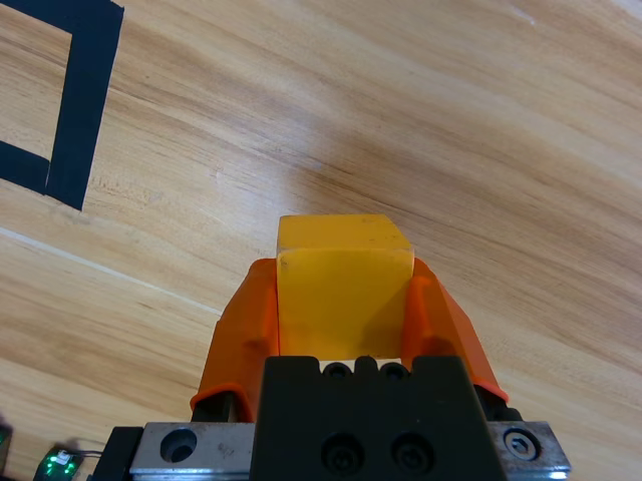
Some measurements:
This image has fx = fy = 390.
> Tell me if the spot at pixel <399, 149> is farther away than the yellow cube @ <344, 297>. (yes/no)
Yes.
> Check if the spot at pixel <153, 447> is closer to camera than the spot at pixel <561, 405>. (yes/no)
Yes.
> How far into the scene is the spot at pixel <27, 441>, counting from the camera, in mm? Answer in a sentence.
The spot at pixel <27, 441> lies at roughly 274mm from the camera.
> What's the depth of the spot at pixel <613, 55> in this frame, in mm? Answer in a sentence.
The depth of the spot at pixel <613, 55> is 172mm.
